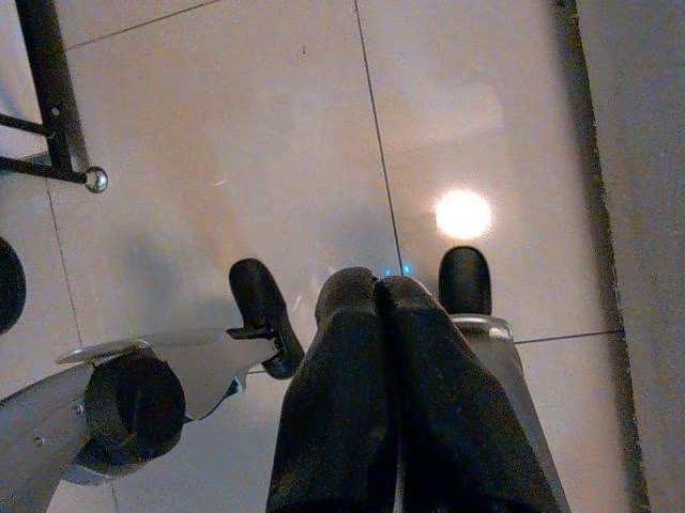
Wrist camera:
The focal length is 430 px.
Give me the range from the camera to the spot at pixel x=441, y=72. [meters]
=> 0.588
Which object lies further away from the lens, the spot at pixel x=304, y=90 or the spot at pixel x=477, y=398?
=> spot at pixel x=304, y=90
Figure out whether the spot at pixel x=325, y=260 or the spot at pixel x=105, y=434 is nearer the camera.
=> spot at pixel x=105, y=434
How far does the spot at pixel x=272, y=354 lie from the point of view of this shot? [meters]
=> 0.623
Could you work out the distance between the spot at pixel x=77, y=24 and the spot at pixel x=105, y=434? [meters]
=> 0.650
